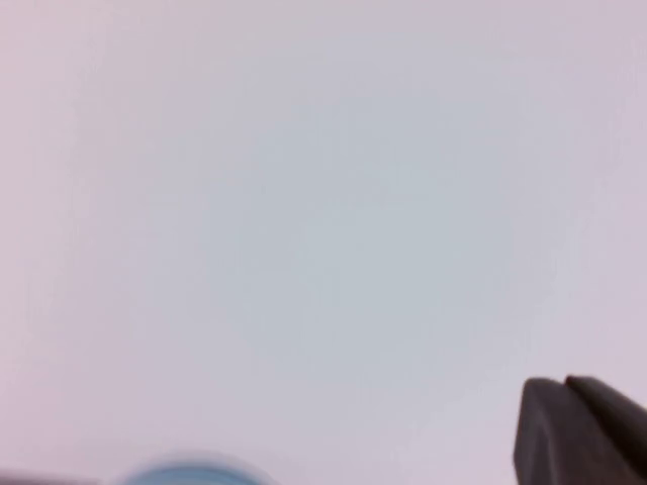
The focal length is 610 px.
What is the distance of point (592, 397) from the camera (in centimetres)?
10.4

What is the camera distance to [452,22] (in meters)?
0.356

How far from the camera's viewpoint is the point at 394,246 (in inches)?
14.57

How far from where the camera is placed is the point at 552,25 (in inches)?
13.88

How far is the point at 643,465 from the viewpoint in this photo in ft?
0.280

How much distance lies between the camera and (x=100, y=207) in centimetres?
37.8

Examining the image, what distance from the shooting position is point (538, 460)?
10.5cm

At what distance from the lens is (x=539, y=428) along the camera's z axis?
0.340 ft

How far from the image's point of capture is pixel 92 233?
0.379 meters
